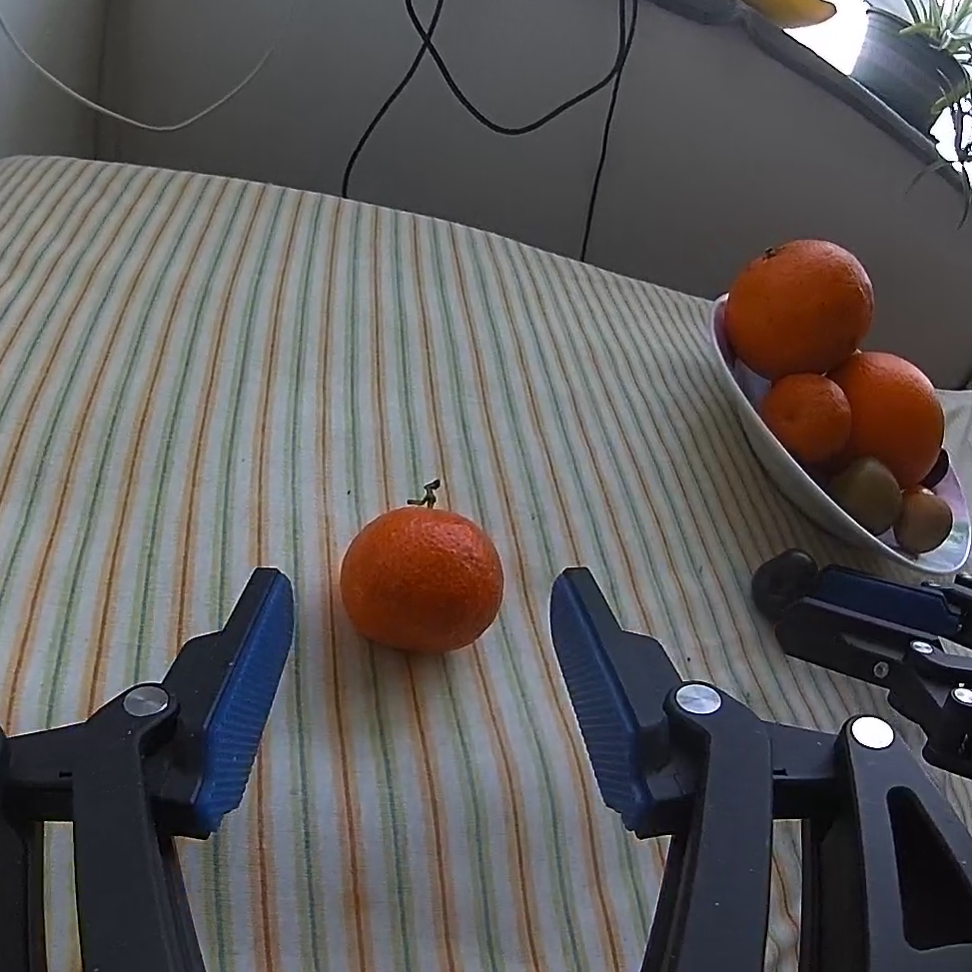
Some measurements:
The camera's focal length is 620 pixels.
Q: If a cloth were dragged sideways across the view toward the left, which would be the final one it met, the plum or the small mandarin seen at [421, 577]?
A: the small mandarin
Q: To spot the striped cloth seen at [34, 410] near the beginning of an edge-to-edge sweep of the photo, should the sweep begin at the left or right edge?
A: left
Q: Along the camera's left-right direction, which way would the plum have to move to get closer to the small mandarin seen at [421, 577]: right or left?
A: left
